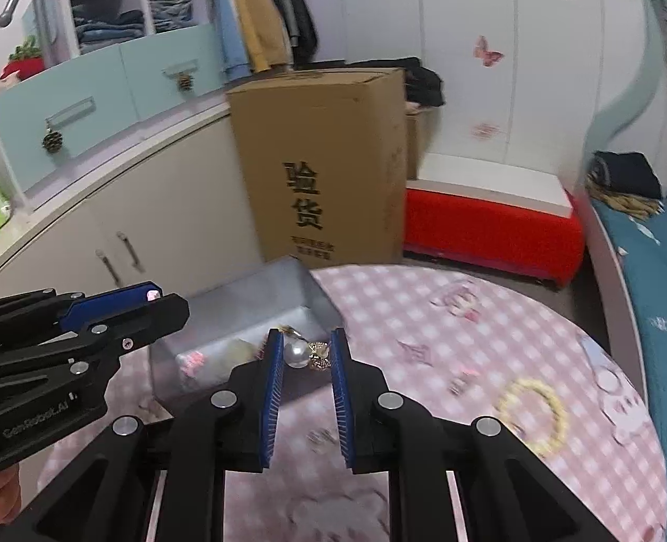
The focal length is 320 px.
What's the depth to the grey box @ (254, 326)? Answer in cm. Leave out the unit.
31.0
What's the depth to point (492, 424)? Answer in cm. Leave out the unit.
6.9
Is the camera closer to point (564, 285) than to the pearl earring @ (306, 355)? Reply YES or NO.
NO.
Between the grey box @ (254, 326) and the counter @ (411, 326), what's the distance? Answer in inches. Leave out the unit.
6.0
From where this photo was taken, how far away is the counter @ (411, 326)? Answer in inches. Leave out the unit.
11.7
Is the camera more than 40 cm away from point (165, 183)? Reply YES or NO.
YES.
